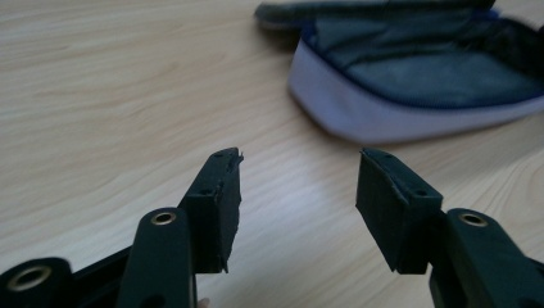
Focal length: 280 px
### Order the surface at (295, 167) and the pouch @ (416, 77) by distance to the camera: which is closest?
The surface at (295, 167)

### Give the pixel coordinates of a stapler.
Not in the image

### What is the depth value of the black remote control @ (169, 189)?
Can't see any black remote control

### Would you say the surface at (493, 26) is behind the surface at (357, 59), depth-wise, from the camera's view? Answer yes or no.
Yes

